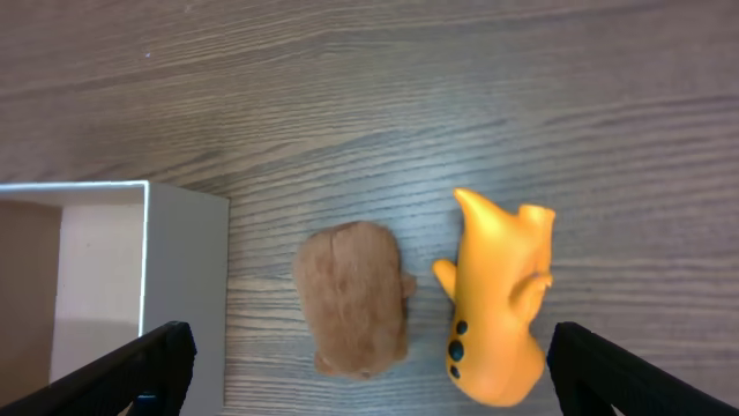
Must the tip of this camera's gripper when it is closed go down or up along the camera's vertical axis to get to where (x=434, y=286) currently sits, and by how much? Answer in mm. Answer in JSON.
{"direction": "down", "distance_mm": 30}

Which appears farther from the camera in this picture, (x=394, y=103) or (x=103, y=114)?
(x=103, y=114)

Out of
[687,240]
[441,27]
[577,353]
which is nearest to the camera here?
[577,353]

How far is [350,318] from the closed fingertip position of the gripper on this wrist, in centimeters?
14.3

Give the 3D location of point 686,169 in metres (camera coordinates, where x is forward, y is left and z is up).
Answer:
(0.282, -0.244, 0.028)

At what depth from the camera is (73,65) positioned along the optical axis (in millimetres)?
397

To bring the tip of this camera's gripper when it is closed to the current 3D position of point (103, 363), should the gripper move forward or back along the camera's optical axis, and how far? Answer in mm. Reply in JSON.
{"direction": "back", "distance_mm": 25}

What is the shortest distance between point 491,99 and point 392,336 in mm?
207

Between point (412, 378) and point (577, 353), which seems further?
point (412, 378)

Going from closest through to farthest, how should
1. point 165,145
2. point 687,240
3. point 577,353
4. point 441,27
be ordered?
point 577,353 → point 687,240 → point 441,27 → point 165,145

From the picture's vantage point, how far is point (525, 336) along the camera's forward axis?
0.238 m

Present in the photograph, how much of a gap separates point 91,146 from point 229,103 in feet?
0.517

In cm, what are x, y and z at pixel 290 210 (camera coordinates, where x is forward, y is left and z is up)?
(33.7, 6.8, -0.4)

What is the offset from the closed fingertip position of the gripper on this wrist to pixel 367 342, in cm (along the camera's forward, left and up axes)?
(14.3, -0.1, -5.2)

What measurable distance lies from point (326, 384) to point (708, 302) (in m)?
0.298

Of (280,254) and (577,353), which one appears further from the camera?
(280,254)

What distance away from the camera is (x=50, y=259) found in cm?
35.5

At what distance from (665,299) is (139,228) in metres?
0.455

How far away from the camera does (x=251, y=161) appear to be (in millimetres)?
348

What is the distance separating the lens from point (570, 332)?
0.085 meters

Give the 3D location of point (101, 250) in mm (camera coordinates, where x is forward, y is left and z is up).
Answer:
(367, 262, -43)

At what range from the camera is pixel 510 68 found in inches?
12.33

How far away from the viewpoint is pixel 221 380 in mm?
327

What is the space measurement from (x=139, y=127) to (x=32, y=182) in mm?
135

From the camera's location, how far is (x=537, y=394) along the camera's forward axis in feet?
0.939

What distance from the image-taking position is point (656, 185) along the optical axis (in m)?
0.285

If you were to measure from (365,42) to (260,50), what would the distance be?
10.3 cm
